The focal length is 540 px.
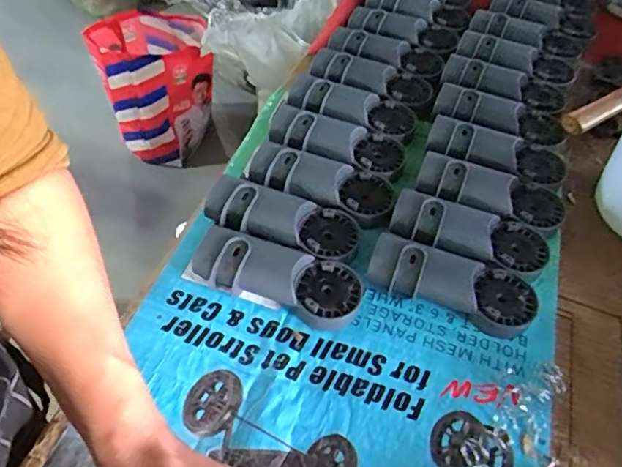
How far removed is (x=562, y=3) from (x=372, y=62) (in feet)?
1.193

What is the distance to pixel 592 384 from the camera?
498mm

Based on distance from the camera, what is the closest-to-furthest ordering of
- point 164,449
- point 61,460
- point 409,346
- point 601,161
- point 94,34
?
point 164,449
point 61,460
point 409,346
point 601,161
point 94,34

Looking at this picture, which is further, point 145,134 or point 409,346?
point 145,134

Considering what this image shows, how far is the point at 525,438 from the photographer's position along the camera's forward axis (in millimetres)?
460

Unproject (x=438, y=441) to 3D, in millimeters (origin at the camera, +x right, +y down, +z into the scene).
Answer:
(107, 175, 456)

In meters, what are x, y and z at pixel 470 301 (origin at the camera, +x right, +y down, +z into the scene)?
(0.152, 0.064, 0.515)

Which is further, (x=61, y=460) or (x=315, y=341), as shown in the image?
(x=315, y=341)

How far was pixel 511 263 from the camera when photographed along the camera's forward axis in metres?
0.551

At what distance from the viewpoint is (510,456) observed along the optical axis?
0.452 metres

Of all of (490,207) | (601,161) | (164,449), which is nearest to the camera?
(164,449)

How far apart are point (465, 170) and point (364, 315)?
0.212 meters

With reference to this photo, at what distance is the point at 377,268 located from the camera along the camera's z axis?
21.33 inches

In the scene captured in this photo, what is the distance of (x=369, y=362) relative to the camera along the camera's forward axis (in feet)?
1.642

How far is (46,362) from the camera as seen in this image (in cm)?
28.6

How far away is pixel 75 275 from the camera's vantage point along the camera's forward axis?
0.979 feet

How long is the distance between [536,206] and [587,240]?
7.2 centimetres

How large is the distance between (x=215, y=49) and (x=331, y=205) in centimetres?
84.7

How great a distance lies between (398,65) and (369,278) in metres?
0.351

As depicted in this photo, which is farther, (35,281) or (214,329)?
(214,329)

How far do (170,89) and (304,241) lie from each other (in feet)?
3.614

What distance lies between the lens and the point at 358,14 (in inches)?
32.35

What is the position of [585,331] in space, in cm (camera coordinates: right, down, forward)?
(27.0, 9.6, 53.3)
